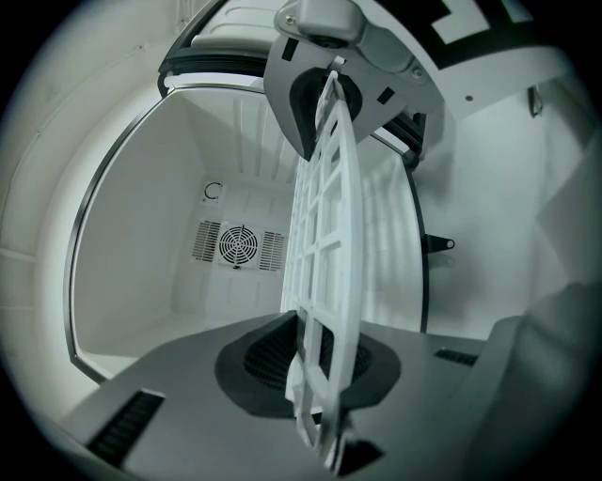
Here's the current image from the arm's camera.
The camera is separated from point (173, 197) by 20.1cm.
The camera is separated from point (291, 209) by 34.7cm.
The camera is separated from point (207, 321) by 23.6cm.
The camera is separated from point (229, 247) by 28.1cm.
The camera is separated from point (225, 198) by 29.7cm.
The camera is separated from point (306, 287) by 10.4cm.
